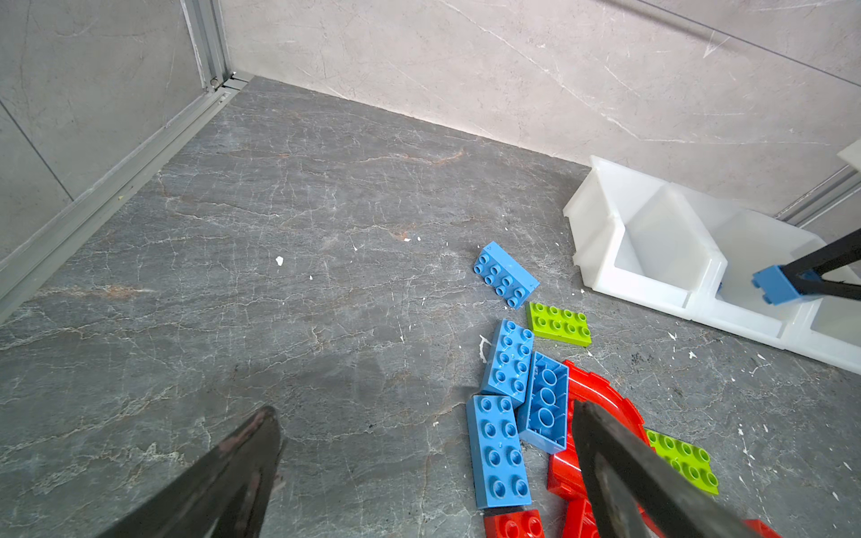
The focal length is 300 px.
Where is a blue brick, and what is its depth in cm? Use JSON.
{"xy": [494, 440], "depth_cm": 21.6}
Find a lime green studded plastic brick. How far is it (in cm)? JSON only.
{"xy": [686, 456], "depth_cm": 25.2}
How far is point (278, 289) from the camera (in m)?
0.27
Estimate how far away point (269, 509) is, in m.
0.18
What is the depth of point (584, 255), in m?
0.36
